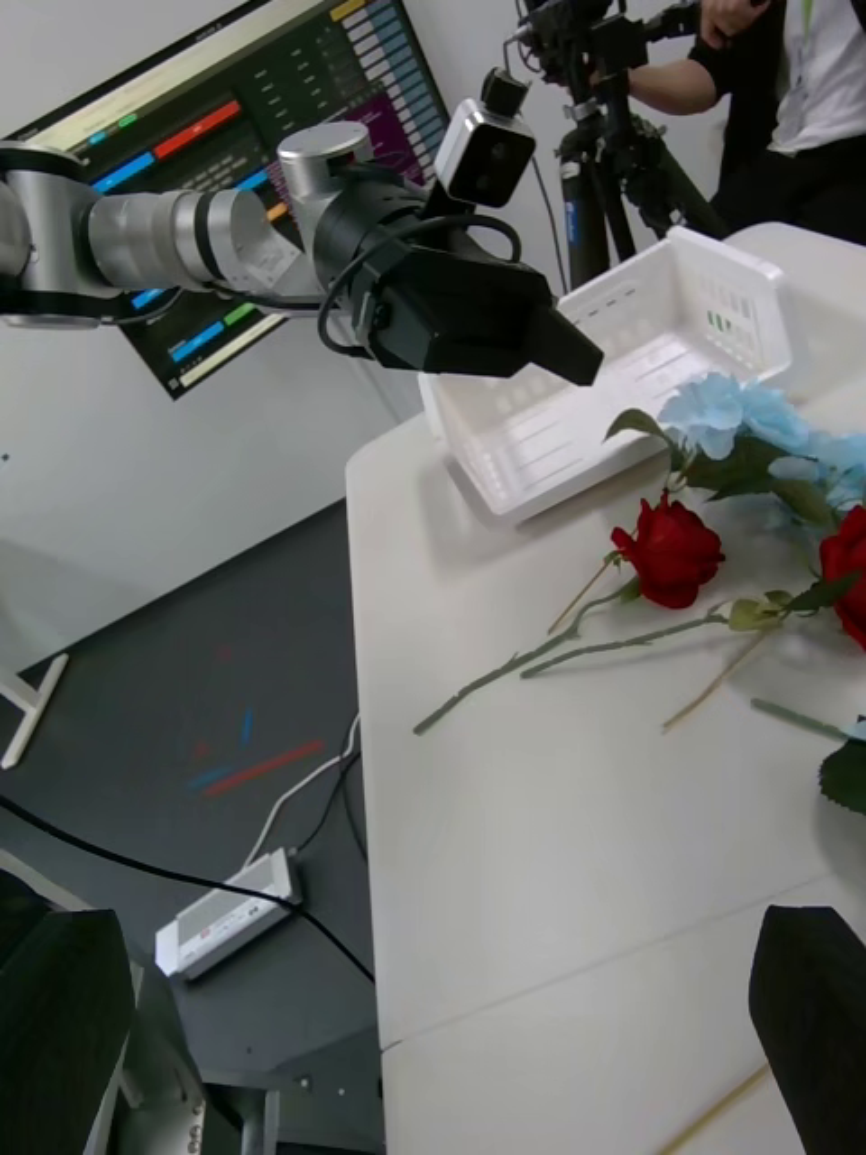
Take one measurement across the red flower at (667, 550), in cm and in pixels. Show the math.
Real span ≈ 6.7 cm
Endpoints: (639, 581), (698, 517)
Span in pixels = √((698 - 639)² + (581 - 517)²) = 87 px
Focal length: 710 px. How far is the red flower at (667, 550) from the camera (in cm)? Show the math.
Distance from the camera = focal length × real span / span in pixels = 710 × 6.7 / 87 = 54.7 cm
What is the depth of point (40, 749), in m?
2.603
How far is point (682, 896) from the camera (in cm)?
42.1
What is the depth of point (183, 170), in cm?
172.8
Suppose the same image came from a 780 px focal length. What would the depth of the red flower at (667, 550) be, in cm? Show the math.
Distance from the camera = focal length × real span / span in pixels = 780 × 6.7 / 87 = 60.1 cm
